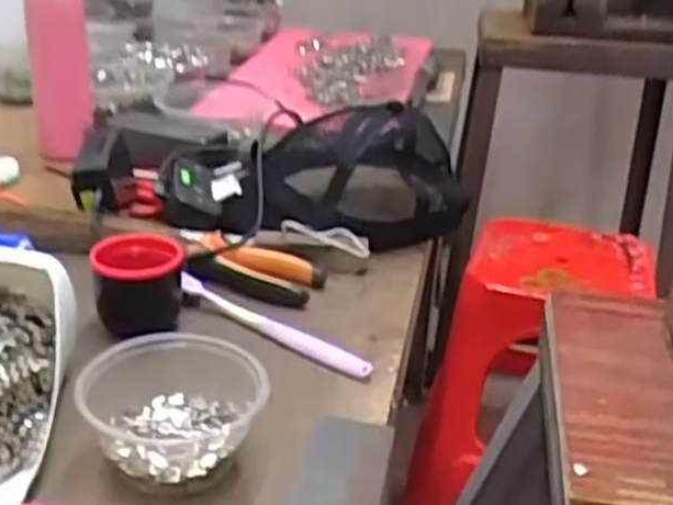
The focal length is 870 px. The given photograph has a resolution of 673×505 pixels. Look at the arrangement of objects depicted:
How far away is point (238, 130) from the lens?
3.232 ft

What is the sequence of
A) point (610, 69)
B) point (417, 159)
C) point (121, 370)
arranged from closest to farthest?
point (121, 370) → point (417, 159) → point (610, 69)

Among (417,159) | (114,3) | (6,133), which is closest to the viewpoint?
(417,159)

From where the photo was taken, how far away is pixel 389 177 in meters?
0.905

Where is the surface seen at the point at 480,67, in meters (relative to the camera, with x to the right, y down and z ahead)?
(0.270, -0.348, 1.647)

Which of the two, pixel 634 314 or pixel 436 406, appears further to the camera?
pixel 436 406

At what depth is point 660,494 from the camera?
568mm

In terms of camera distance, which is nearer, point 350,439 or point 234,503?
point 234,503

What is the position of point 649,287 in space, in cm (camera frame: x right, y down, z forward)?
(49.9, 5.5, 140.8)

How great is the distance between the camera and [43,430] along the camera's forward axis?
49.7 centimetres

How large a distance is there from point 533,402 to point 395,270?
0.199m

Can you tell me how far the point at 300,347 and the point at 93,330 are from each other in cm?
15.2

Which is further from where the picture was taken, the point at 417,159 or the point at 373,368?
the point at 417,159

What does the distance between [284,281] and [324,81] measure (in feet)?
1.915

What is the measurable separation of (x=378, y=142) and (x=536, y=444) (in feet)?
1.089

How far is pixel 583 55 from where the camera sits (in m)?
1.648

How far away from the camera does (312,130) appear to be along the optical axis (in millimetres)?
825

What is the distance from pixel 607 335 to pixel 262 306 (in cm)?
30.0

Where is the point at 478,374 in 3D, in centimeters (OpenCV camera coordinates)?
(22.0, 19.1, 136.5)

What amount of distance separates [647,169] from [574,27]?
1.198ft

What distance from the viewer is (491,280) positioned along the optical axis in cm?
136.2

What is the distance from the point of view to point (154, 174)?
2.839ft

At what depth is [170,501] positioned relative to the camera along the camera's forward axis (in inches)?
18.97
